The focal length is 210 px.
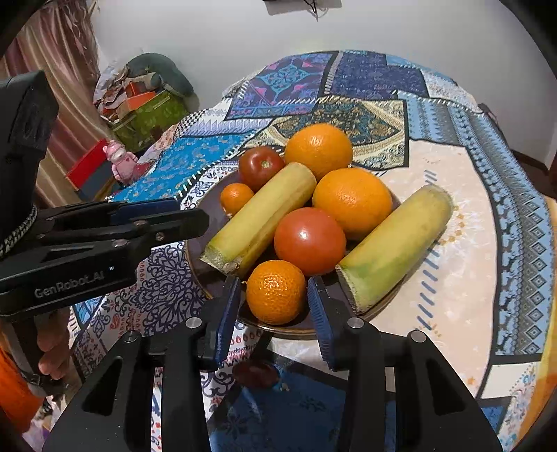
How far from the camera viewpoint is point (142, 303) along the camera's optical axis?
166 mm

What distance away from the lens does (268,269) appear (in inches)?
4.54

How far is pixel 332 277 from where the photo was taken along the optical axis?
0.489 ft

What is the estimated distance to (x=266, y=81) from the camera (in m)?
0.415

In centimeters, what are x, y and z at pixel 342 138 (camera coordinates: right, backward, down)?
(6.4, -17.4, -8.3)

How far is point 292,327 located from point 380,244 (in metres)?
0.072

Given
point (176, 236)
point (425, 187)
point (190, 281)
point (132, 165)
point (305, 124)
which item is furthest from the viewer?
point (132, 165)

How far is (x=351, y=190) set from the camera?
148 mm

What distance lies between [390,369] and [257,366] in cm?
8.4

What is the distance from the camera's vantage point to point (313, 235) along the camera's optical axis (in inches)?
5.12

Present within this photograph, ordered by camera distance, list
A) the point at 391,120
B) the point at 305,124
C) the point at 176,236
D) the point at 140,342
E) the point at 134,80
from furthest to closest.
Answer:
the point at 134,80 → the point at 305,124 → the point at 391,120 → the point at 176,236 → the point at 140,342

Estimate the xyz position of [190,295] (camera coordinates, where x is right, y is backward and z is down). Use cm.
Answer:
(-6.6, -16.0, 5.2)

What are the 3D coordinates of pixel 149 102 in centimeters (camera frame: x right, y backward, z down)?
(-82.4, -107.9, -86.4)

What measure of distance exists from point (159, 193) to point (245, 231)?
0.648 feet

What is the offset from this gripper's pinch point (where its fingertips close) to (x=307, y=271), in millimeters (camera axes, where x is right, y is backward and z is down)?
(21, -3, -11)

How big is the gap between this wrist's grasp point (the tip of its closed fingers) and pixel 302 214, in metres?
0.051

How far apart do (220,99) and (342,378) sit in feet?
5.436

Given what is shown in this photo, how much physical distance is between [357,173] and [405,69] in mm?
425

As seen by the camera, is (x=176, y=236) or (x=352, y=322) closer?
(x=352, y=322)

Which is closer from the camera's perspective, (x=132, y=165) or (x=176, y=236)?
(x=176, y=236)

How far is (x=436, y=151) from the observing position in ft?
0.658

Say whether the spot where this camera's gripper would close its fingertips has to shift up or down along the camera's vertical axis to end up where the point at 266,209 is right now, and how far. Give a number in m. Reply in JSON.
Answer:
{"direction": "up", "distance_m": 0.052}

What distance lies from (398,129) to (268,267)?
11.02 inches

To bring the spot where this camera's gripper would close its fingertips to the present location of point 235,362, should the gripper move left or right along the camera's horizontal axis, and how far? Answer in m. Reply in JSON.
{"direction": "left", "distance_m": 0.026}

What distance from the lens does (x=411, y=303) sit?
0.123m

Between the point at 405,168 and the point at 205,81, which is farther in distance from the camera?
the point at 205,81

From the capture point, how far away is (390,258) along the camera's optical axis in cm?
11.1
